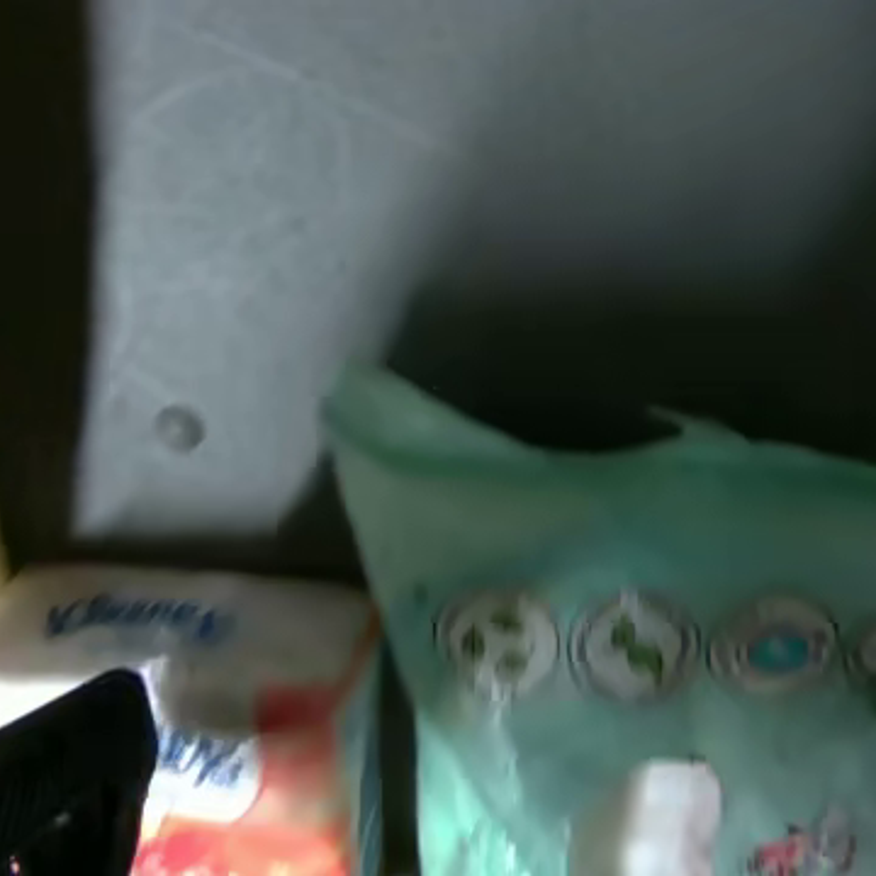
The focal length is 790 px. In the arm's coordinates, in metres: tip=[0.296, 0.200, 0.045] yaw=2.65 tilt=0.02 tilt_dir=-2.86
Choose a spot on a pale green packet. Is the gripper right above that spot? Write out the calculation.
Pale green packet: pixel (709, 658)
Spot straight below the gripper: (509, 718)
Gap right in the picture ≈ 0.023 m
Gap up in the picture ≈ 0.012 m
Picture right, in the arm's axes = (cos(yaw), sin(yaw)) = (cos(2.65), sin(2.65)) = (-0.882, 0.472)
Picture up, in the arm's axes = (-sin(yaw), cos(yaw)) = (-0.472, -0.882)
Move = gap right * picture right + gap up * picture up = 0.023 * (-0.882, 0.472) + 0.012 * (-0.472, -0.882) = (-0.026, 0.000) m
Target = tip + move = (0.296, 0.200) + (-0.026, 0.000) = (0.270, 0.200) m
Distance to move = sqrt((-0.026)^2 + 0.000^2) = 0.026 m
Lined up (within 0.02 m)? 0.026 >= 0.02, so no
